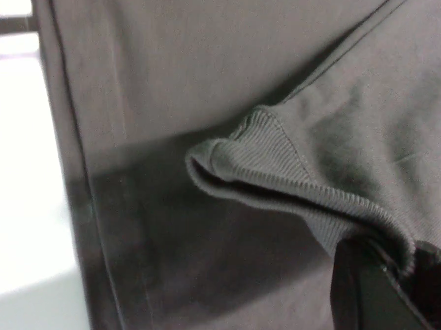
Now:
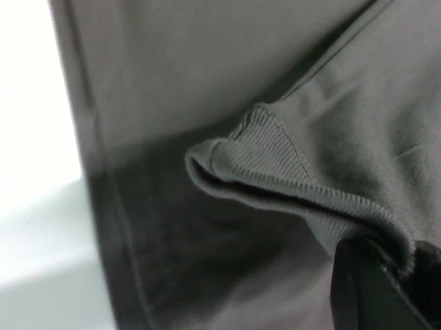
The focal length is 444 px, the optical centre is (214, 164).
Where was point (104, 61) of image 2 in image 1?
[101, 152]
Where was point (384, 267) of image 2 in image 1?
on the gripper
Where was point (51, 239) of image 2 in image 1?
out of view
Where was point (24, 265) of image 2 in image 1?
out of view
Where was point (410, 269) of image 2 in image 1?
on the gripper
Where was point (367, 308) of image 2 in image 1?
on the gripper
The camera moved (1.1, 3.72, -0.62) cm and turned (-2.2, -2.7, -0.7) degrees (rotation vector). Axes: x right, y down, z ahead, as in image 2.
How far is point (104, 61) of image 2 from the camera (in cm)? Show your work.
In image 1: (101, 152)
Lens distortion: small
Corrected for the turn = (101, 152) rotated by (2.2, 2.7, 0.7) degrees = (123, 134)
Shift in y = 134 - 61 = 73 px
Pixels from centre = 134 - 164 = -30 px
Depth = (focal length · move down - pixels from centre · move ahead) / shift = (444 · 3.72 - (-30) · (-0.62)) / 73 = (1651.68 - 18.6) / 73 = 1633.08 / 73 = 22.4 cm
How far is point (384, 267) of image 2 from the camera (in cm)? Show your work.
In image 1: it moves with the camera, so can't triangulate
Depth ≈ 10.1 cm
